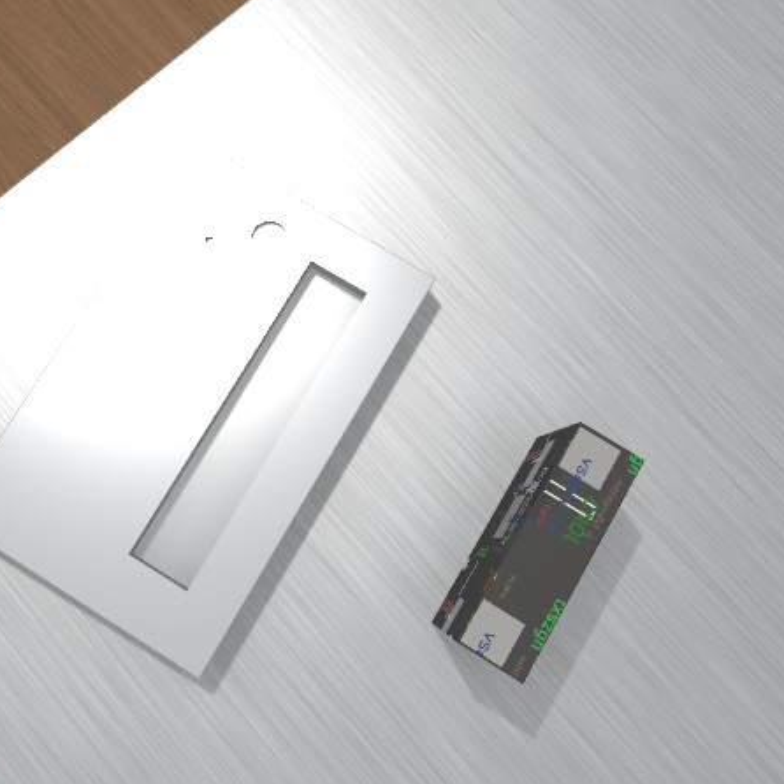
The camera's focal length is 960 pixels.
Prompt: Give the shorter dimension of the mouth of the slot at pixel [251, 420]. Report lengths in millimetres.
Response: roughly 32mm

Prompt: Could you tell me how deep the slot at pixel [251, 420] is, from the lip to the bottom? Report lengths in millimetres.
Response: roughly 13mm

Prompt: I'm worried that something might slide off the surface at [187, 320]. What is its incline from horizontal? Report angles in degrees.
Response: roughly 0 deg

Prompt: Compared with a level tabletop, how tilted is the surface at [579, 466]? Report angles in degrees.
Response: roughly 0 deg

